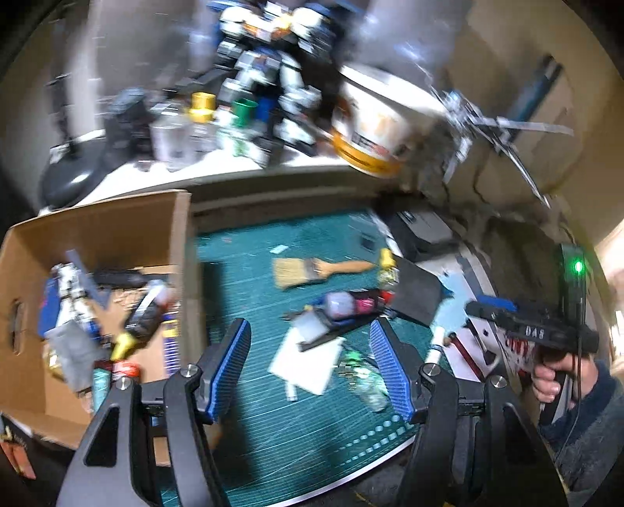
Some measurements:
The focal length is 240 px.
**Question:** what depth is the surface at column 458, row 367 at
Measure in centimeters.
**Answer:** 36.8

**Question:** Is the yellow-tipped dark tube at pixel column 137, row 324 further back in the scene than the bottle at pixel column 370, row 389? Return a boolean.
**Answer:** false

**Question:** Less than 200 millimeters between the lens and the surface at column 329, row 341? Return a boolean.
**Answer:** false

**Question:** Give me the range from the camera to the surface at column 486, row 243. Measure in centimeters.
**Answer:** 78.9

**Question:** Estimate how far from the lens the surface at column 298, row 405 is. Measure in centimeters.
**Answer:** 28.7

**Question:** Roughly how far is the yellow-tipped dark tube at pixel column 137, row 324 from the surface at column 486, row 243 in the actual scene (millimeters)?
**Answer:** 1097

